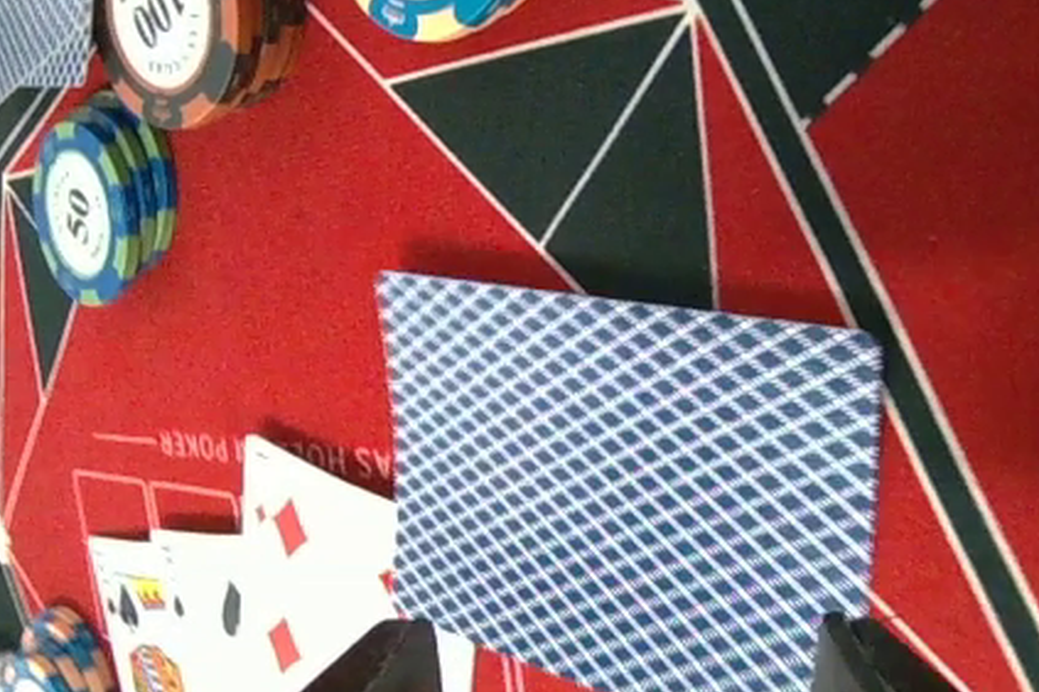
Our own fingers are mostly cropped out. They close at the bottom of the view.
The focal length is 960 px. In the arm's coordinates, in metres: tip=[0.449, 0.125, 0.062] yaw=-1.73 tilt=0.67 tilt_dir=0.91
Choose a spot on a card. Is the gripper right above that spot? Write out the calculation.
Card: pixel (141, 629)
Spot straight below the gripper: (790, 558)
Offset right in the image ≈ -0.173 m
Offset up in the image ≈ -0.059 m
Image right, in the arm's axes = (cos(yaw), sin(yaw)) = (cos(-1.73), sin(-1.73)) = (-0.159, -0.987)
Image up, in the arm's axes = (-sin(yaw), cos(yaw)) = (0.987, -0.159)
Move = offset right × image right + offset up × image up = -0.173 × (-0.159, -0.987) + (-0.059) × (0.987, -0.159) = (-0.031, 0.180) m
New position = tip + move = (0.449, 0.125) + (-0.031, 0.180) = (0.418, 0.305) m
Length of the move = √((-0.031)² + 0.180²) = 0.183 m
Lined up (within 0.02 m)? 0.183 ≥ 0.02, so no
